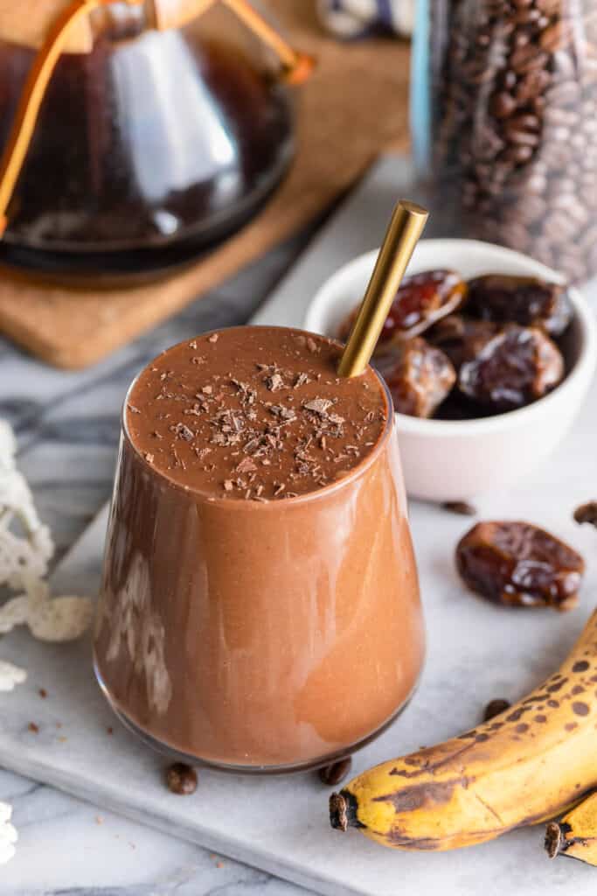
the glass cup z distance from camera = 47.2 cm
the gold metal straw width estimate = 0.8 cm
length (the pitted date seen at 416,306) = 4.5 cm
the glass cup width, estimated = 8.8 cm
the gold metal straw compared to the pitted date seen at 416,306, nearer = the gold metal straw
